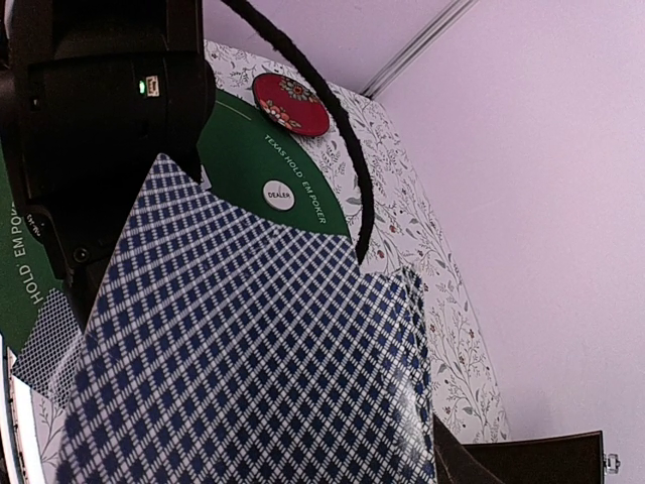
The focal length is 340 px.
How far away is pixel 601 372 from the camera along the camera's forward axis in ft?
1.393

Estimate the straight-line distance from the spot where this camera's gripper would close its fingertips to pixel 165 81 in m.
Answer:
0.116

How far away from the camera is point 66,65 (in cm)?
6.8

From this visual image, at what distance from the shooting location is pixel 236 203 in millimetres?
410

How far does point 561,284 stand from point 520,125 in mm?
312

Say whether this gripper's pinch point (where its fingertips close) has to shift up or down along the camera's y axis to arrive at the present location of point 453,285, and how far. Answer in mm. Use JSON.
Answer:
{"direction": "down", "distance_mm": 36}

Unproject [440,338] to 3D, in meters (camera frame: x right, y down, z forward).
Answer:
(0.193, 0.163, 0.531)

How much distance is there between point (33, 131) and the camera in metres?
0.067

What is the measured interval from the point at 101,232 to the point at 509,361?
2.219ft

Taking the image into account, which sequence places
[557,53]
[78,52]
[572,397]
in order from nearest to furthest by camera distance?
[78,52]
[572,397]
[557,53]

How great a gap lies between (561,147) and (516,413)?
51.0 centimetres

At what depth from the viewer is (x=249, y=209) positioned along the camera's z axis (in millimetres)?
417

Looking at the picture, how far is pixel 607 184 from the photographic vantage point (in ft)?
1.451

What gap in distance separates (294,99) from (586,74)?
22.05 inches

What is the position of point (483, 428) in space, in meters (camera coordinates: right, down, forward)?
(0.277, 0.328, 0.492)

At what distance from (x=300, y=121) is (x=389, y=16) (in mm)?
368

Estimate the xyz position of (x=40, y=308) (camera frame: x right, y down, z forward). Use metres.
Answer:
(-0.246, 0.059, 0.222)

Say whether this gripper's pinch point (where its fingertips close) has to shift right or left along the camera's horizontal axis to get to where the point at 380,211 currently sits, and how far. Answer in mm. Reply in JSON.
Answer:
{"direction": "right", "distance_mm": 97}

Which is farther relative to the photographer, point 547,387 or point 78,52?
point 547,387

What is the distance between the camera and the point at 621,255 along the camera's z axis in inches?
16.56

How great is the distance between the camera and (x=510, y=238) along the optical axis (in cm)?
58.7

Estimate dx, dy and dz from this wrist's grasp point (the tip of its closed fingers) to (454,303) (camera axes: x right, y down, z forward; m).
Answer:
(0.241, 0.066, 0.512)

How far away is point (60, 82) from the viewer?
6.8 centimetres

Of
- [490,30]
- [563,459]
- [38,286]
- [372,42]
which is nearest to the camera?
[38,286]

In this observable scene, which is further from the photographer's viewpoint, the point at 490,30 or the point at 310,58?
the point at 310,58

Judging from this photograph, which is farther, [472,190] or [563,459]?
[472,190]

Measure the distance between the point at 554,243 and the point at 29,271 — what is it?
73.7 centimetres
